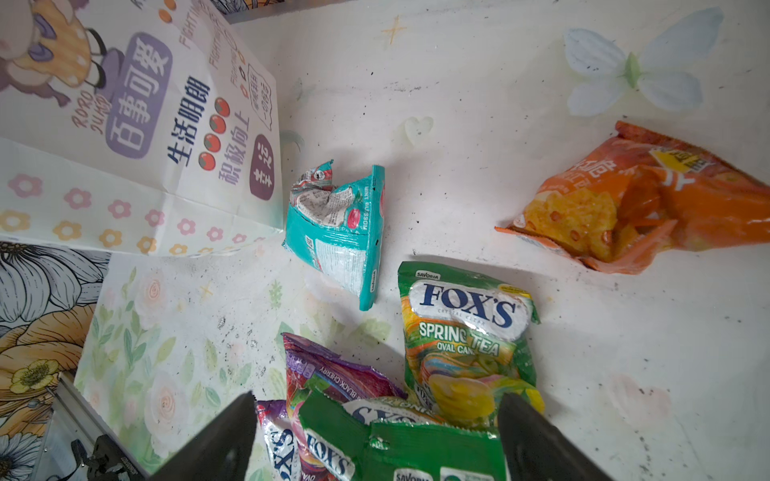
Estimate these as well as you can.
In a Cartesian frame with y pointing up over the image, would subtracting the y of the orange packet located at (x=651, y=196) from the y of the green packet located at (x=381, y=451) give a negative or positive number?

negative

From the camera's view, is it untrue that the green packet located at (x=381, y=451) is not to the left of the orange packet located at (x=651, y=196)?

yes

